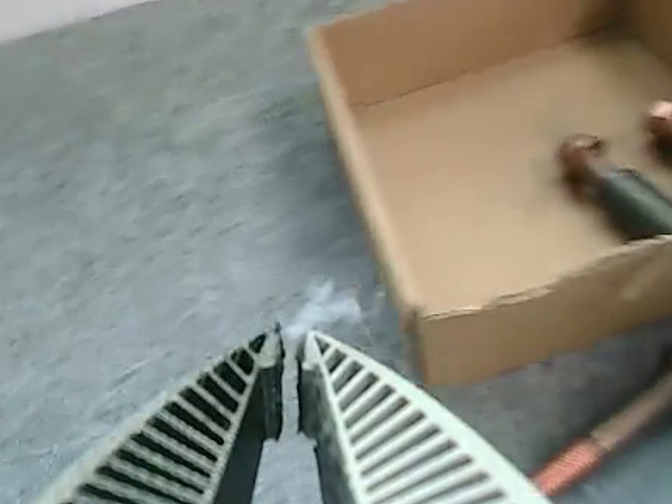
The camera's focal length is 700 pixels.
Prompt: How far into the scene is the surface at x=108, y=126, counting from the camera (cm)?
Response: Depth: 37.7 cm.

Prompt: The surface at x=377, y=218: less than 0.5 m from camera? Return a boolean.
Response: True

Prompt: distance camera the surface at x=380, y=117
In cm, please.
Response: Looks like 32.9 cm.

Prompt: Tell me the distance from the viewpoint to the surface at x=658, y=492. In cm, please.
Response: 20.6 cm from the camera.

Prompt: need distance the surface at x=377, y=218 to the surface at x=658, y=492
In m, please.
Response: ~0.114 m

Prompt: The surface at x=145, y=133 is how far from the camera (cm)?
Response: Roughly 36.7 cm from the viewpoint.

